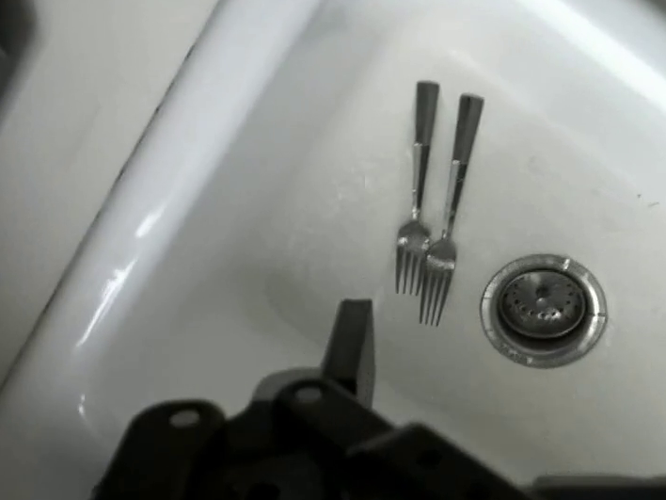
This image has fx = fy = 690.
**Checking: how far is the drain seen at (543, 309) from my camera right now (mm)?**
613mm.

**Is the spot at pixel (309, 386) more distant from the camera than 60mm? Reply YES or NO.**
YES.

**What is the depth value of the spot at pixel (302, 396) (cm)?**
12cm.

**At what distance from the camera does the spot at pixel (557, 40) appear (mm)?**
382mm.

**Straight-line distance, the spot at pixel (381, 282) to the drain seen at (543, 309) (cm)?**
15cm.

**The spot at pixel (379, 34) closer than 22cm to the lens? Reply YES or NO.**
NO.

